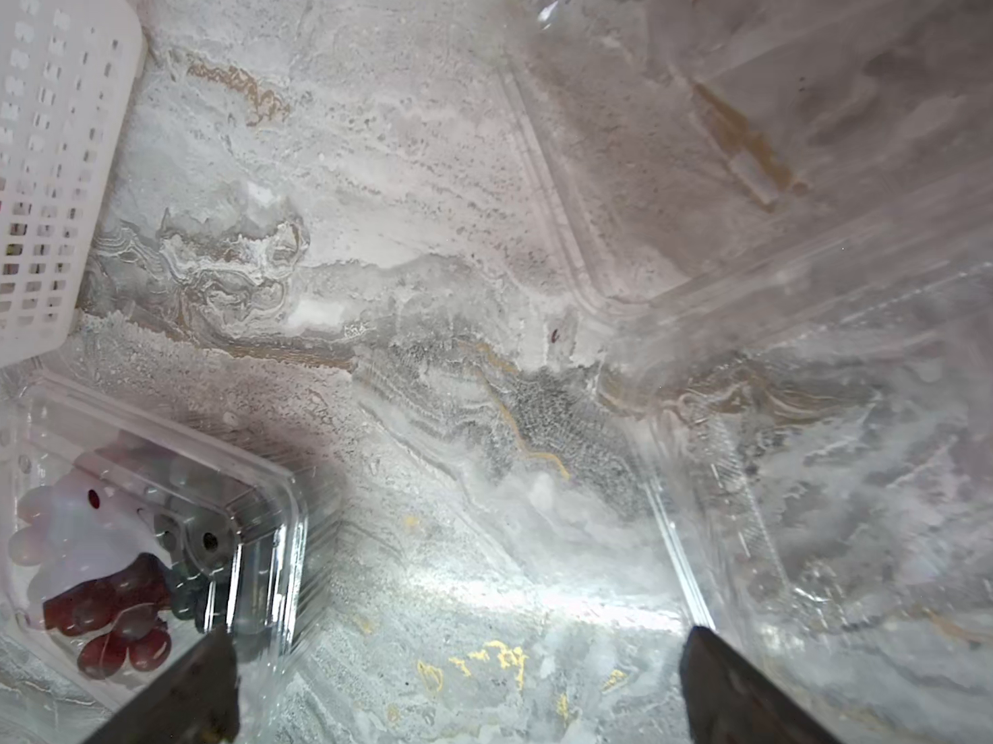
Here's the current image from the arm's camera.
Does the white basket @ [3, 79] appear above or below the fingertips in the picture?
Above
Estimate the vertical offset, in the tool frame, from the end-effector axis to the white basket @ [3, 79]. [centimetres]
Up by 11.3 centimetres
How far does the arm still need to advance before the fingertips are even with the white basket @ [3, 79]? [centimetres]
15.8 centimetres
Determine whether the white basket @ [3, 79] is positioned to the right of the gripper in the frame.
No
